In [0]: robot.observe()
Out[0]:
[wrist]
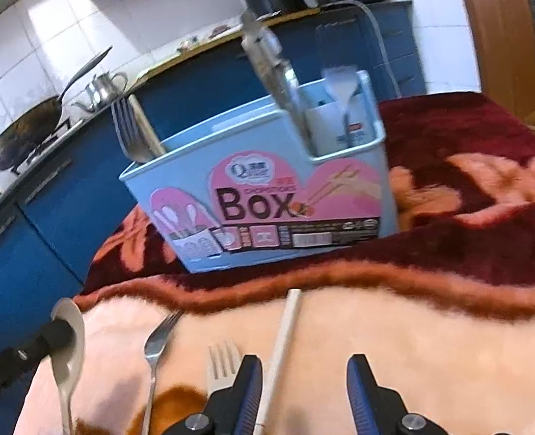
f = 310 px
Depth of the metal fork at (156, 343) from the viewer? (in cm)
20.4
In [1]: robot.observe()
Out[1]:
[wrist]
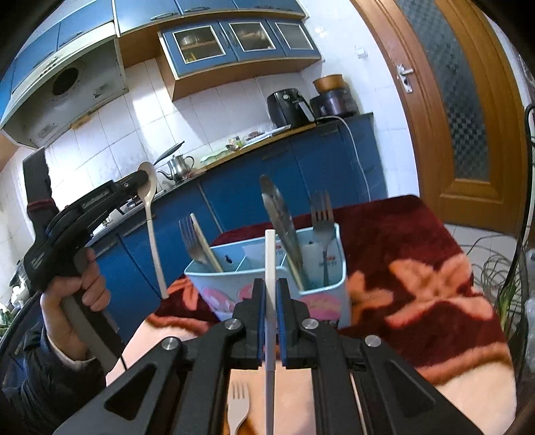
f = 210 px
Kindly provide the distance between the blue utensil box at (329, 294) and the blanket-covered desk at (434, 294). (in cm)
14.8
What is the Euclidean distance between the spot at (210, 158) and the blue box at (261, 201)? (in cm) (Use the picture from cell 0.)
4.4
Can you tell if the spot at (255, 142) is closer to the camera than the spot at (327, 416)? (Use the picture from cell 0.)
No.
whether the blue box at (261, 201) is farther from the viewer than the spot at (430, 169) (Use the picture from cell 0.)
No.
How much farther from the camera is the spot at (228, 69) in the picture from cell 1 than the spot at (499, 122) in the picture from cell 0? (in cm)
61.6
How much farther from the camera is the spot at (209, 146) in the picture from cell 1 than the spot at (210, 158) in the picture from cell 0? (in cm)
99.7
